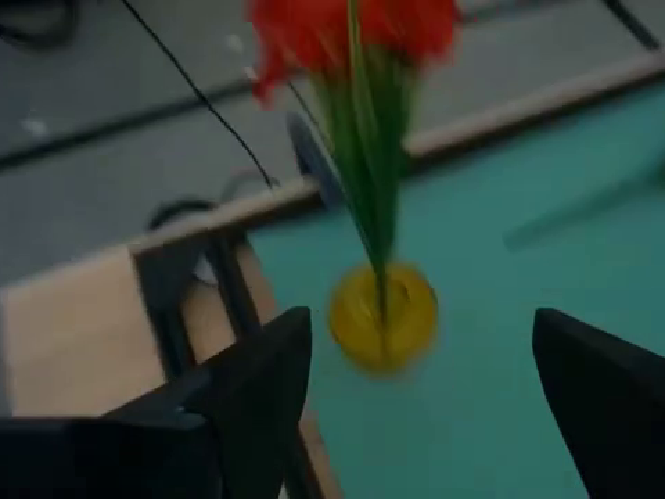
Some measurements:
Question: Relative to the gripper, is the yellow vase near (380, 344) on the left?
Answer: yes

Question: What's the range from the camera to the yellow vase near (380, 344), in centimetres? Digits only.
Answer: 28.7

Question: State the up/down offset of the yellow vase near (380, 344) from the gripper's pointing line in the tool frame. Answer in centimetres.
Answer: 9.7 down

